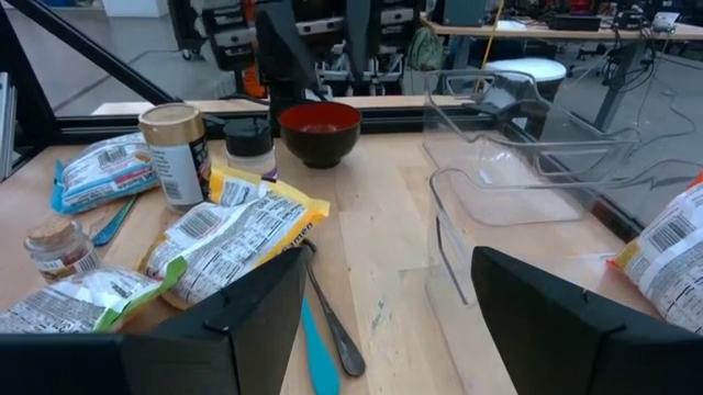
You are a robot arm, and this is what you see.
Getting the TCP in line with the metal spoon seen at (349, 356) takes 1 cm to the left and 14 cm down.
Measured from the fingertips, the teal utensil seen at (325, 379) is 18 cm away.
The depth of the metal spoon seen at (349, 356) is 26 cm.
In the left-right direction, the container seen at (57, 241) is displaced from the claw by 25 cm to the left.
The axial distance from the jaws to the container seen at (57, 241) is 16 cm.
